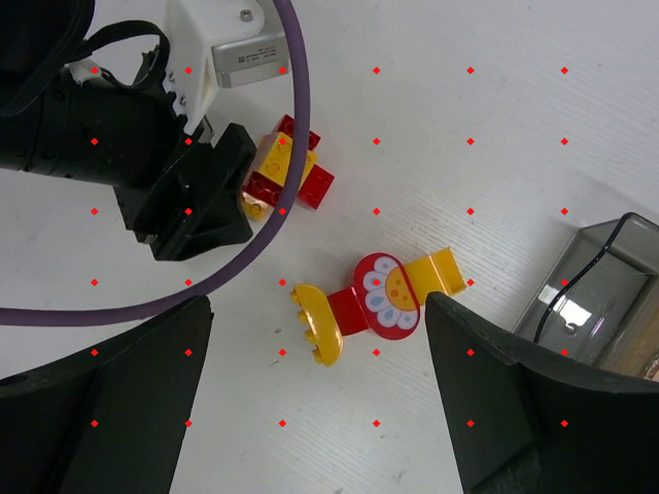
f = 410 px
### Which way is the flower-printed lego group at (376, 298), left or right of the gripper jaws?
right

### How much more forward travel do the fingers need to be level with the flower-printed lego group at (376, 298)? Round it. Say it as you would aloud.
eight centimetres

